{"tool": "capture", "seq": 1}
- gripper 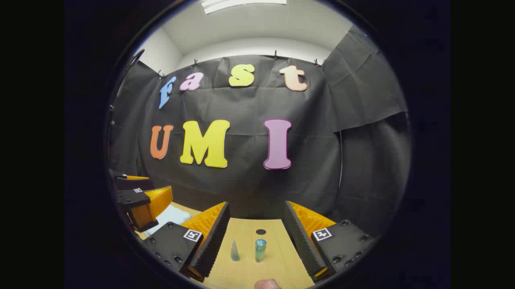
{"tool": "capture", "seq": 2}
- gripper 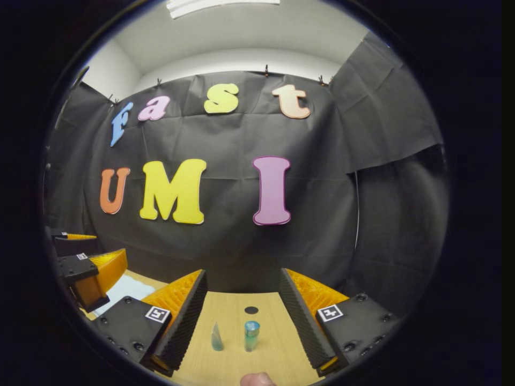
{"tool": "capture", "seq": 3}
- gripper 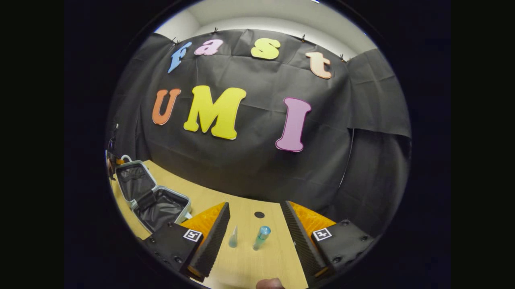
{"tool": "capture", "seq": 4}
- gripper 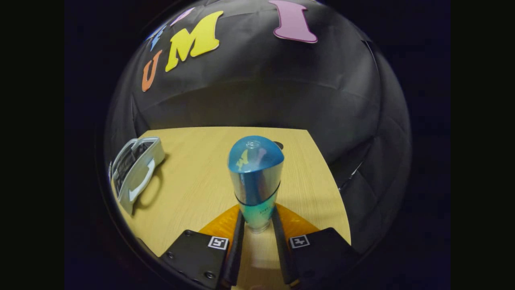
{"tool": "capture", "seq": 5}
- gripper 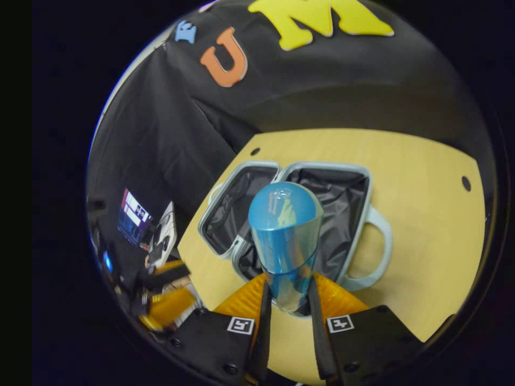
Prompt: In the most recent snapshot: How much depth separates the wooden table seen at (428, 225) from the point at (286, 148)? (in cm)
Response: 38.8 cm

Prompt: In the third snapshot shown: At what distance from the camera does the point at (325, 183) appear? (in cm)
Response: 75.8 cm

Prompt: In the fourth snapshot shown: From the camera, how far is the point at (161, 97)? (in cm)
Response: 49.0 cm

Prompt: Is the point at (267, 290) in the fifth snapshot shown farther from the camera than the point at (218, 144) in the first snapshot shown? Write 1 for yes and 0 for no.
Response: 0

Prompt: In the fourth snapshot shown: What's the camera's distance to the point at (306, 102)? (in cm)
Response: 48.0 cm

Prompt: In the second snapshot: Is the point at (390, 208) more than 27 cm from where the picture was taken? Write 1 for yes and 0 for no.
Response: 1

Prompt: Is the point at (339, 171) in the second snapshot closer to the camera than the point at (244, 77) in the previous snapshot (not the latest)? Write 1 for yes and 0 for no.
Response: 0

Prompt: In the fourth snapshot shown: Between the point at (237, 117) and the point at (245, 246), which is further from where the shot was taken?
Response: The point at (237, 117)

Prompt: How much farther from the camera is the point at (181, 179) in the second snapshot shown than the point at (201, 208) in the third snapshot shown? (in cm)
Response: 16.9 cm

